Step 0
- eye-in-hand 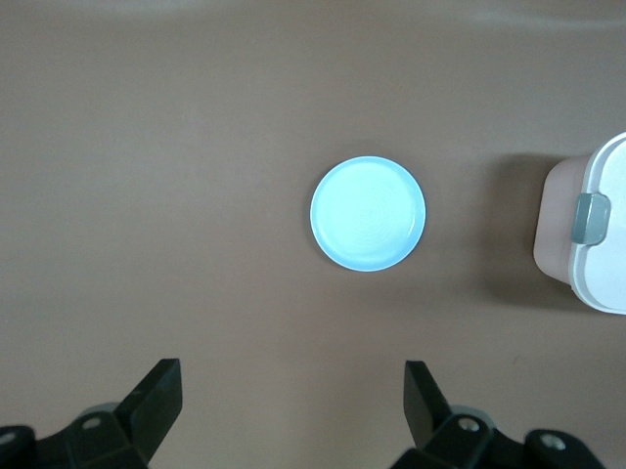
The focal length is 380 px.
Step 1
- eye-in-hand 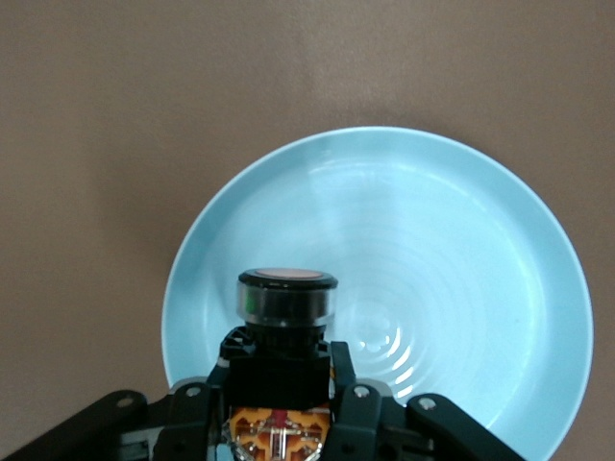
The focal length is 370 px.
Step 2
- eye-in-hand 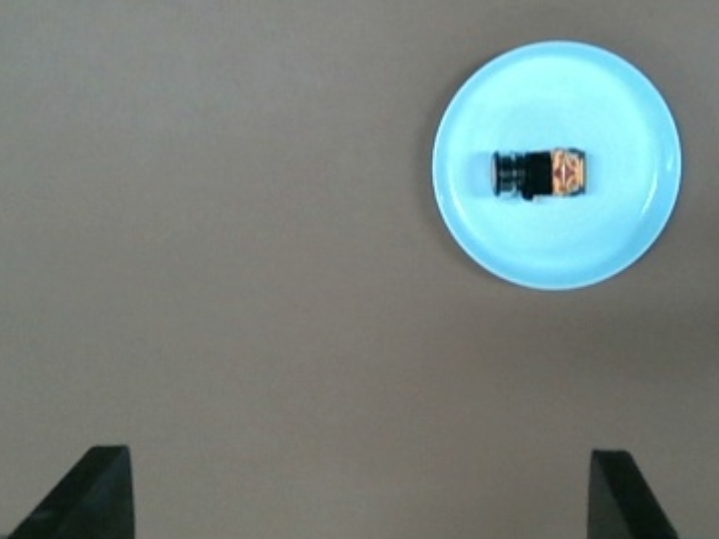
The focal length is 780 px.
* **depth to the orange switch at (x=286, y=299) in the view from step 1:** 12 centimeters.
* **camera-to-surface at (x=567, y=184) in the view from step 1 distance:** 17 centimeters.
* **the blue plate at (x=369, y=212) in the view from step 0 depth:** 62 centimeters.
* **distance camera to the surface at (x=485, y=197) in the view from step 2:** 59 centimeters.
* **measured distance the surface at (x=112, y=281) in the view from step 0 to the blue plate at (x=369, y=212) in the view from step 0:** 45 centimeters.
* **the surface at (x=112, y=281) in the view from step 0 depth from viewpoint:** 64 centimeters.
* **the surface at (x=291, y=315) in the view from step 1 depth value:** 12 centimeters.
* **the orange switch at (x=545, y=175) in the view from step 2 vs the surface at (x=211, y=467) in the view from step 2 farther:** The surface at (x=211, y=467) in the view from step 2.
